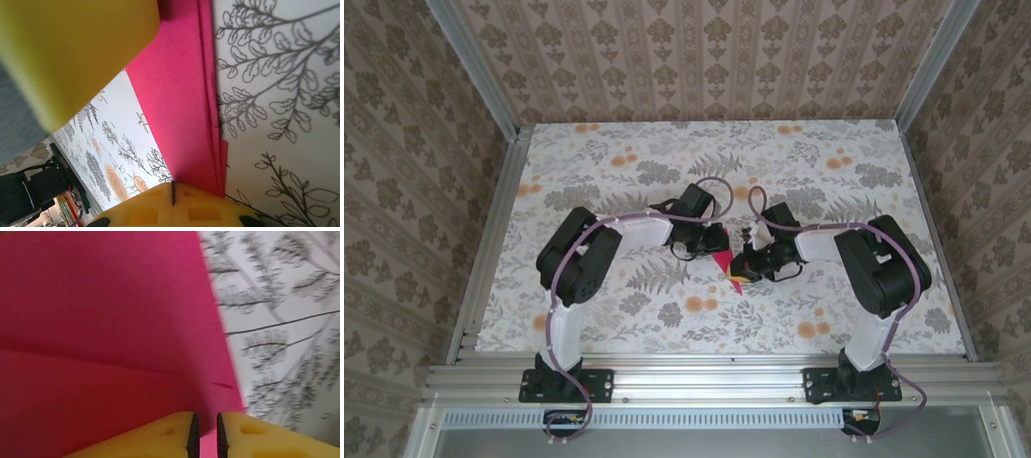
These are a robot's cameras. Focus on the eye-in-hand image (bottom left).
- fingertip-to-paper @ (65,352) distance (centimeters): 4.4
